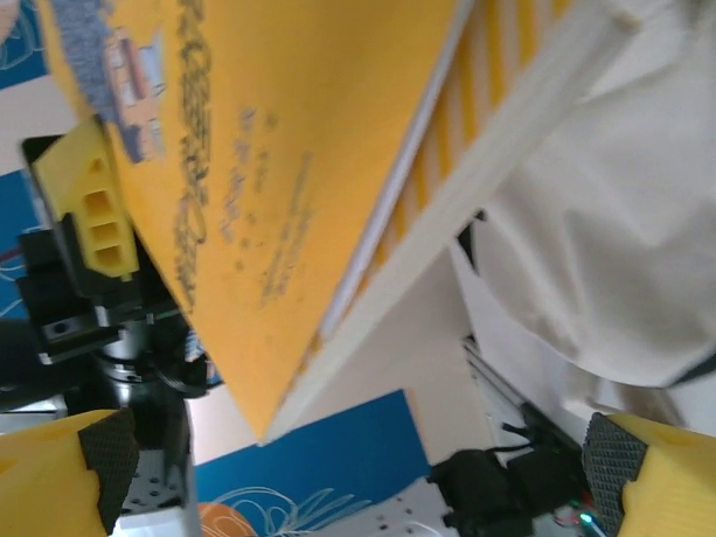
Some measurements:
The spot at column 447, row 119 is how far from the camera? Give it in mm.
Roughly 63 mm.
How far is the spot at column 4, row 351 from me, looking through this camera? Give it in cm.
Estimated at 25.7 cm.
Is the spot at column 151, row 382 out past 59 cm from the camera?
No
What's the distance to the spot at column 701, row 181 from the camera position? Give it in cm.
Looks like 19.0 cm.
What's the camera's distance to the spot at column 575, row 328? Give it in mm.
About 301 mm.
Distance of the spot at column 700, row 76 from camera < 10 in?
Yes
